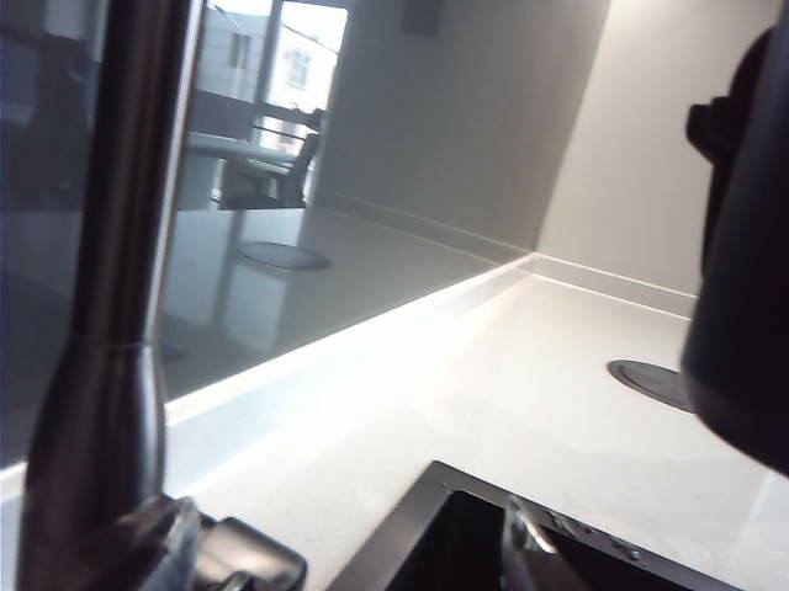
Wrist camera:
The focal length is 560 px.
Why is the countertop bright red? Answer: It is not red; it is white.
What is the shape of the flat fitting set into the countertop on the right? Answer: Round
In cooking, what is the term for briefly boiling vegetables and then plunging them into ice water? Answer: Blanching
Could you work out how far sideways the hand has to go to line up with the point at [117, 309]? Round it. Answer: Left by 7 cm
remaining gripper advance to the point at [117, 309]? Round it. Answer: 7 cm
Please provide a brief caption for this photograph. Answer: Pale countertop beside a glossy, reflective wall
